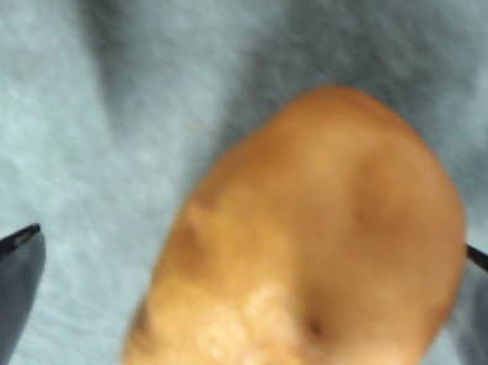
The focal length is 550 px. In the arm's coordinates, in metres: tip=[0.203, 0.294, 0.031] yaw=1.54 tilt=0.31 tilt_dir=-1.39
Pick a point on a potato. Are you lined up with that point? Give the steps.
Potato: pixel (305, 264)
Where the gripper would land: (246, 240)
Offset right in the picture ≈ 0.019 m
Offset up in the picture ≈ 0.021 m (as if seen from straight overhead; perspective puts the point's pixel below the landing spot)
Picture right, in the arm's axes = (cos(yaw), sin(yaw)) = (cos(1.54), sin(1.54)) = (0.031, 1.000)
Picture up, in the arm's axes = (-sin(yaw), cos(yaw)) = (-1.000, 0.031)
Move = offset right · picture right + offset up · picture up = 0.019 · (0.031, 1.000) + 0.021 · (-1.000, 0.031) = (-0.020, 0.020) m
New position = tip + move = (0.203, 0.294) + (-0.020, 0.020) = (0.183, 0.314) m
Length of the move = √((-0.020)² + 0.020²) = 0.028 m
Lined up (within 0.02 m)? 0.028 ≥ 0.02, so no
